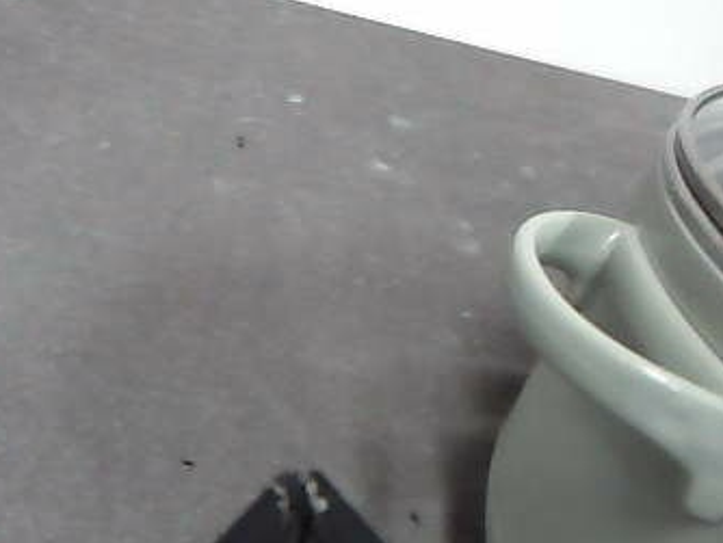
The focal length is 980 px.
How far away does the surface at <550, 342> sit from the point where this was shot in inches? Number only.
Answer: 7
Please report the distance between the lens and the surface at <113, 364>. Report lengths in inches. Number only.
Answer: 13
Report the depth value at the surface at <27, 91>. Report lengths in inches. Number only.
Answer: 19
What's the depth to the surface at <479, 50> in inches? Number only.
Answer: 30
How far does the camera sit from the surface at <3, 252> in inches? Number only.
Answer: 14
Along the viewing direction, how far away is the surface at <436, 141> in inches? Number only.
Answer: 23
The surface at <330, 366> is how far from the camera in inches? Number only.
Answer: 14
